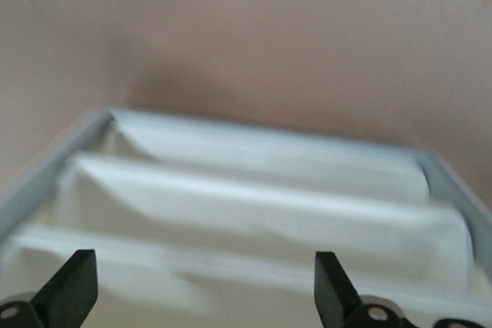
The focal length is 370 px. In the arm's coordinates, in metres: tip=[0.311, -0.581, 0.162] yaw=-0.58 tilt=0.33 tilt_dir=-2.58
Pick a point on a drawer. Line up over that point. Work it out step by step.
Drawer: at (207, 311)
Spot straight below the gripper: (229, 183)
Error right in the picture ~ -0.002 m
Error up in the picture ~ -0.034 m
Picture right, in the arm's axes = (cos(yaw), sin(yaw)) = (cos(-0.58), sin(-0.58)) = (0.836, -0.548)
Picture up, in the arm's axes = (-sin(yaw), cos(yaw)) = (0.548, 0.836)
Move = error right * picture right + error up * picture up = -0.002 * (0.836, -0.548) + (-0.034) * (0.548, 0.836) = (-0.020, -0.027) m
New position = tip + move = (0.311, -0.581) + (-0.020, -0.027) = (0.291, -0.608) m
Distance to move = sqrt((-0.020)**2 + (-0.027)**2) = 0.034 m
Lined up before the move (within 0.02 m)? 0.034 >= 0.02, so no
